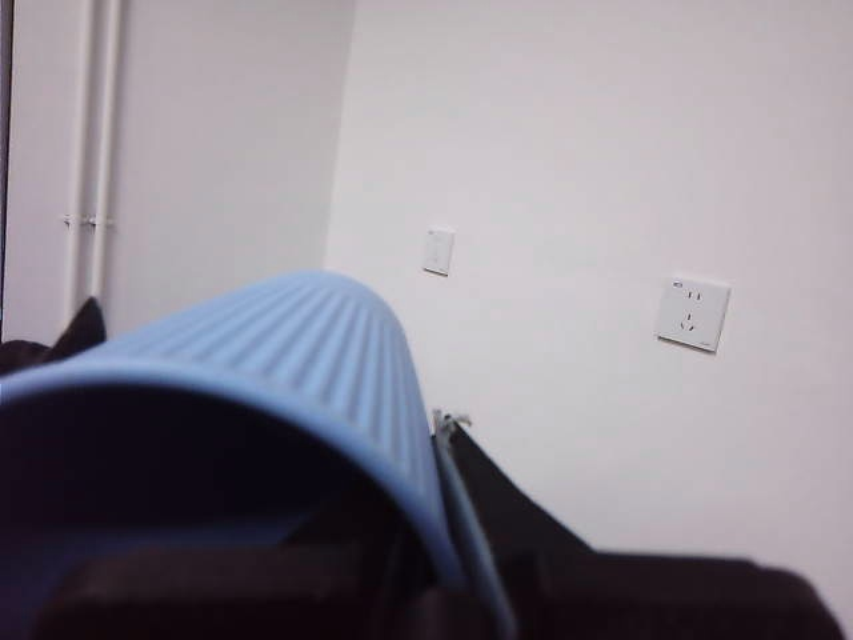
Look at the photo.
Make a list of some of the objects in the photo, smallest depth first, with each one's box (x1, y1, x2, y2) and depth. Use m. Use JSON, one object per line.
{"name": "white wall switch", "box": [657, 279, 730, 352], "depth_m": 0.811}
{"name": "white wall switch", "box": [423, 229, 454, 276], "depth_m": 1.112}

